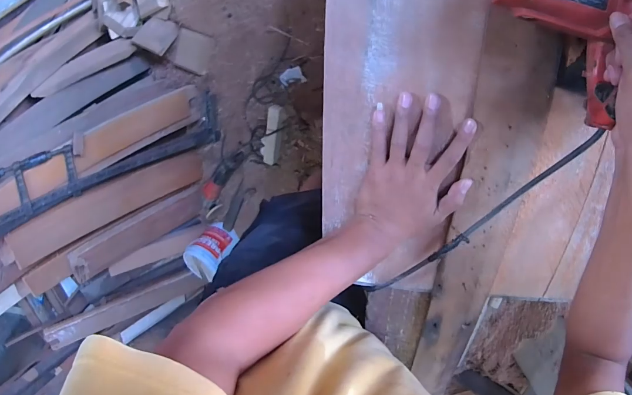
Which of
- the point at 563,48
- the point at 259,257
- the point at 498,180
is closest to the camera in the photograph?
the point at 563,48

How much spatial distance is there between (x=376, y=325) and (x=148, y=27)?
1.182m

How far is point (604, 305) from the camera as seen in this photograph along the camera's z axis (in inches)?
10.02

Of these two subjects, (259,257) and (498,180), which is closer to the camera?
(498,180)

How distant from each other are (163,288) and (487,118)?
58.71 inches

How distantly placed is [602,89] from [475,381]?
1.509 metres

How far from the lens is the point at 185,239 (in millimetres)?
1571

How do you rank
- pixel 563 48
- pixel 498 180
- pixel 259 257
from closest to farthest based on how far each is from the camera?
pixel 563 48 < pixel 498 180 < pixel 259 257

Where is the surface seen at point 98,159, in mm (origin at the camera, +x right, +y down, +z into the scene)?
(-687, -120, 988)

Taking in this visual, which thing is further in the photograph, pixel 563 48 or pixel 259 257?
pixel 259 257

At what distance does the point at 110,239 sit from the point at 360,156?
1058 mm

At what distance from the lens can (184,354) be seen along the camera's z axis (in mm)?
252

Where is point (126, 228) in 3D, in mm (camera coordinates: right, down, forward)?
(-668, 102, 1143)

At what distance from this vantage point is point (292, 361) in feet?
0.981

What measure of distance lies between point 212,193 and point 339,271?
3.583 feet

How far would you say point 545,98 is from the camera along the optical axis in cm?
35.1

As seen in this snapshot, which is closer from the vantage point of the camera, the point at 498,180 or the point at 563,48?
the point at 563,48

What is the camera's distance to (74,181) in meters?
0.940

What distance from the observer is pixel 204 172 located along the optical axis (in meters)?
1.345

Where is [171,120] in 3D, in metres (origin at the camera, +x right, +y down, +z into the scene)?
(-0.507, -0.267, 1.172)

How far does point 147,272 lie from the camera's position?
147.2cm

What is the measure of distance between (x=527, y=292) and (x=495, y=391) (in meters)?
1.106

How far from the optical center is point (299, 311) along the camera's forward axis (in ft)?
1.147
